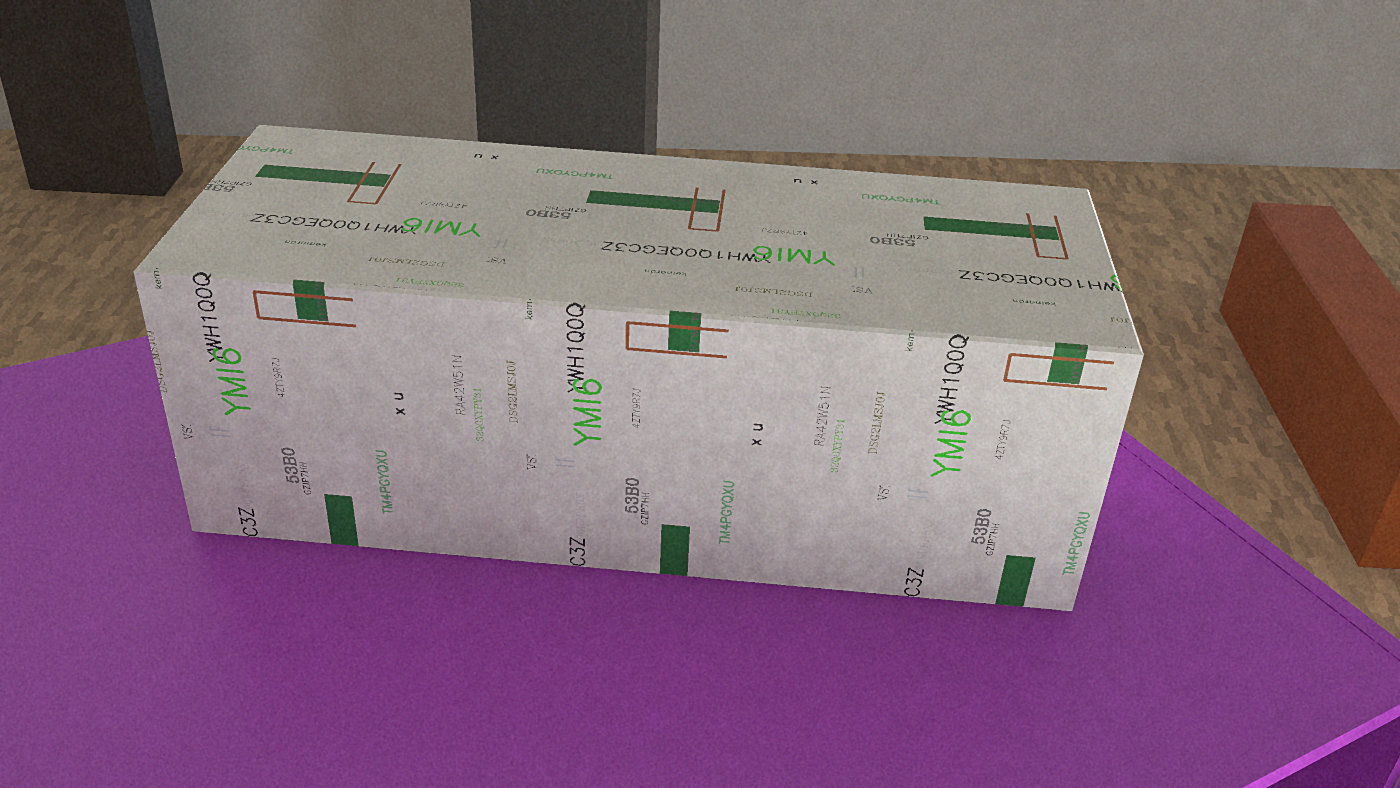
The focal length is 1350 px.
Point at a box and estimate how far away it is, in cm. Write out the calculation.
Location: (645, 363)
Endpoints: (143, 314), (1129, 404)
Span in the image = √((1129 - 143)² + (404 - 314)²) = 990 px
Physical span ≈ 20.9 cm
Depth = focal length · physical span / span in the image = 1350 · 20.9 / 990 = 28.5 cm
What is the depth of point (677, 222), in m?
0.309
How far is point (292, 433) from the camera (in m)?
0.304
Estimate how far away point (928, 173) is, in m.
2.894
